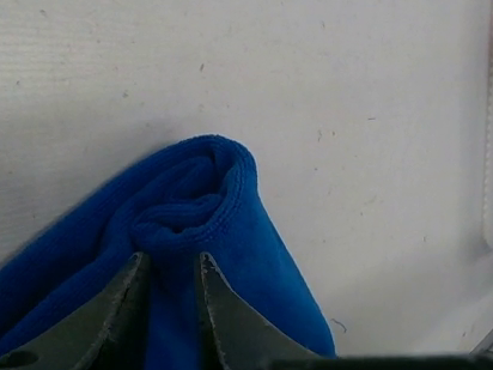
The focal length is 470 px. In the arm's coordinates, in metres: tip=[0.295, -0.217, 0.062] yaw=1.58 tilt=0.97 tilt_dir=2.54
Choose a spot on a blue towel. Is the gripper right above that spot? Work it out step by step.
Blue towel: pixel (187, 200)
Going straight down, the gripper lands at: (113, 237)
Gap right in the picture ≈ 0.026 m
Gap up in the picture ≈ 0.013 m
Picture right, in the arm's axes = (cos(yaw), sin(yaw)) = (cos(1.58), sin(1.58)) = (-0.009, 1.000)
Picture up, in the arm's axes = (-sin(yaw), cos(yaw)) = (-1.000, -0.009)
Move = gap right × picture right + gap up × picture up = 0.026 × (-0.009, 1.000) + 0.013 × (-1.000, -0.009) = (-0.013, 0.026) m
Goal = tip + move = (0.295, -0.217) + (-0.013, 0.026) = (0.282, -0.191) m
Length of the move = √((-0.013)² + 0.026²) = 0.029 m
Lined up (within 0.02 m)? 0.029 ≥ 0.02, so no
